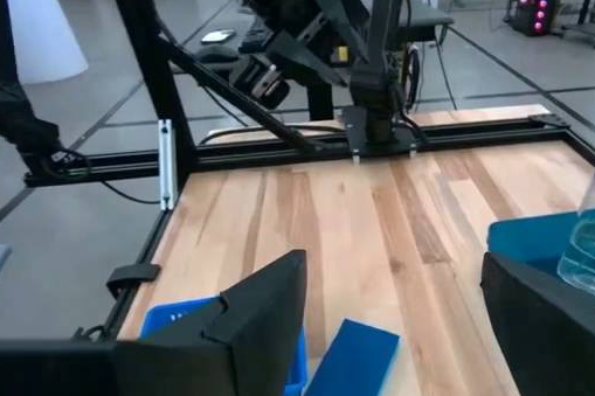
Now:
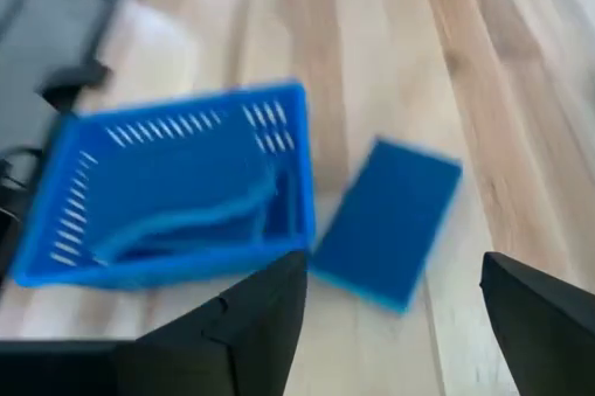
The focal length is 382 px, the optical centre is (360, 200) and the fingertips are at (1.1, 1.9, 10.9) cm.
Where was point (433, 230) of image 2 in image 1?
[381, 379]
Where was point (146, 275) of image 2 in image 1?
out of view
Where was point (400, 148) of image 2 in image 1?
[359, 324]
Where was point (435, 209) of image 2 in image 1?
[382, 365]
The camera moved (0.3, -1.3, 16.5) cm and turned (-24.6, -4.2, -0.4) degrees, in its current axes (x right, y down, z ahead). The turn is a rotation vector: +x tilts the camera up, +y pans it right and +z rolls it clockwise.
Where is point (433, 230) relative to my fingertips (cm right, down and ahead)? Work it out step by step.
Same point in image 1: (381, 379)
Lens distortion: small
Corrected for the turn = (381, 379) rotated by (24.6, 4.2, 0.4) degrees = (406, 204)
Parallax in x = 406 − 433 = -27 px
Pixels from centre = 406 − 360 = 46 px
Depth = (focal length × move right − pixels from centre × move ahead) ÷ parallax = (382 × 0.3 − 46 × 16.5) ÷ (-27) = (114.6 − 759) ÷ (-27) = -644.4 ÷ (-27) = 23.9 cm
Right of the camera = (x − centre x) × depth ÷ focal length = (433 − 360) × 23.9 ÷ 382 = 4.6 cm
Down from the camera = (y − centre y) × depth ÷ focal length = (230 − 200) × 23.9 ÷ 382 = 1.9 cm
Offset = (right, down, depth) − fingertips = (4.6, 1.9, 23.9) − (1.1, 1.9, 10.9) = (3.5, 0.0, 13.0) cm
Would closing now pinch that exact spot? no
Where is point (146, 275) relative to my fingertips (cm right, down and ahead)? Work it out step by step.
Same point in image 1: out of view, so can't triangulate
Depth ≈ 20.1 cm
Right of the camera = (x − centre x) × depth ÷ focal length = (146 − 360) × 20.1 ÷ 382 = -11.3 cm
Down from the camera = (y − centre y) × depth ÷ focal length = (275 − 200) × 20.1 ÷ 382 = 3.9 cm
Offset = (right, down, depth) − fingertips = (-11.3, 3.9, 20.1) − (1.1, 1.9, 10.9) = (-12.4, 2.0, 9.2) cm
Would closing now pinch that exact spot? no
